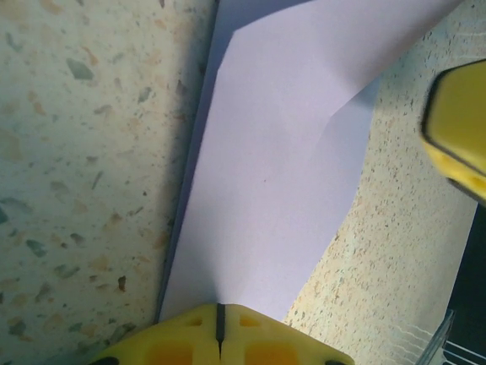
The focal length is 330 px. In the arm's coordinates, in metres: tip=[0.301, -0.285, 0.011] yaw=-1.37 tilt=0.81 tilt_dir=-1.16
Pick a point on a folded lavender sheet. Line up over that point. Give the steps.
Folded lavender sheet: at (283, 169)
Going straight down, the gripper lands at: (213, 318)
Offset right in the picture ~ 0.030 m
Offset up in the picture ~ 0.040 m
Picture right, in the arm's axes = (cos(yaw), sin(yaw)) = (cos(-1.37), sin(-1.37)) = (0.199, -0.980)
Picture up, in the arm's axes = (-sin(yaw), cos(yaw)) = (0.980, 0.199)
Move = offset right * picture right + offset up * picture up = 0.030 * (0.199, -0.980) + 0.040 * (0.980, 0.199) = (0.045, -0.021) m
New position = tip + move = (0.301, -0.285) + (0.045, -0.021) = (0.346, -0.306) m
Length of the move = sqrt(0.045**2 + (-0.021)**2) = 0.050 m
Lined up before the move (within 0.02 m)? 0.050 >= 0.02, so no
